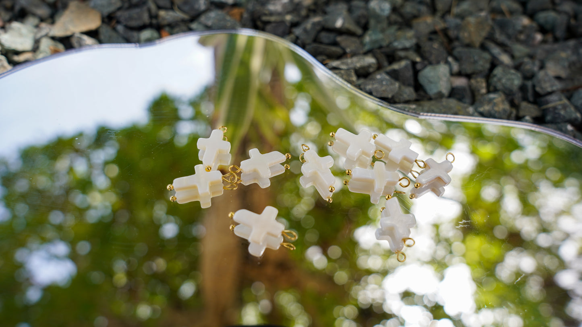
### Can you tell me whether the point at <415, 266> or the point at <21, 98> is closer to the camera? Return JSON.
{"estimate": "point at <415, 266>"}

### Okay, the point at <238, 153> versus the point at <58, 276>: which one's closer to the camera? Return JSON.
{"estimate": "point at <58, 276>"}

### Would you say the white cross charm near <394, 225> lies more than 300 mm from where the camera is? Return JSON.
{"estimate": false}

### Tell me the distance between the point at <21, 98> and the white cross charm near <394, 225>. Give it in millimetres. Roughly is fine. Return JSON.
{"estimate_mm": 157}

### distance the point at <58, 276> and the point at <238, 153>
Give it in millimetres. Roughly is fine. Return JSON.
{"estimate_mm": 76}

